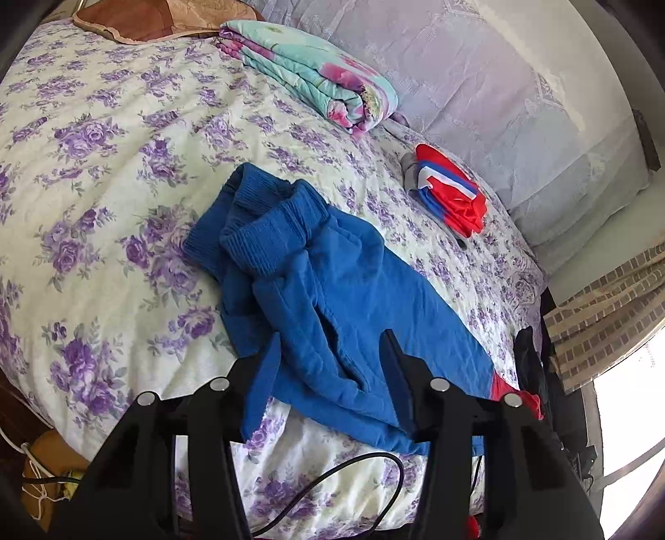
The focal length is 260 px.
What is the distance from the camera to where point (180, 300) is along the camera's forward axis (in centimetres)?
12.5

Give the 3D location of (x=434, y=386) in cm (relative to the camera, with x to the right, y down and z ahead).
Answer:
(3.4, 3.7, 7.2)

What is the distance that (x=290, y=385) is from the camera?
0.14 meters

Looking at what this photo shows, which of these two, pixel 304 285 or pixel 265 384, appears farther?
pixel 304 285

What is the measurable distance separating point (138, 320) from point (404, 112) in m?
0.94

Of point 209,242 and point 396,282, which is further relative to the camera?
point 396,282

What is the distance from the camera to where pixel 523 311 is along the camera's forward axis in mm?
761

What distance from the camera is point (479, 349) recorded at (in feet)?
1.11

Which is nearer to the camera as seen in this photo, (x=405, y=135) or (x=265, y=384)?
(x=265, y=384)

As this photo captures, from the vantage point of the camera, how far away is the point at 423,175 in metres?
0.50

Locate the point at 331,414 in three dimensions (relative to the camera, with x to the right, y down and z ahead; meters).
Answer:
(0.001, 0.092, 0.149)

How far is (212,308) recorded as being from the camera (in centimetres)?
13.6

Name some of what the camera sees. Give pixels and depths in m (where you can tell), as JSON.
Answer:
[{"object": "cable", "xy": [318, 480]}, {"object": "folded floral blanket", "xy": [307, 70], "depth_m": 0.402}, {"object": "brown cushion", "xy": [137, 20]}]

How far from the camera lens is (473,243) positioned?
0.72 metres

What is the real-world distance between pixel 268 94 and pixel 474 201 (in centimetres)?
53.6

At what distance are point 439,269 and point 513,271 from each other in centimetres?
60.5

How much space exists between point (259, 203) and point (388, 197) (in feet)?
1.09

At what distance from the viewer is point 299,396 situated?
0.462ft
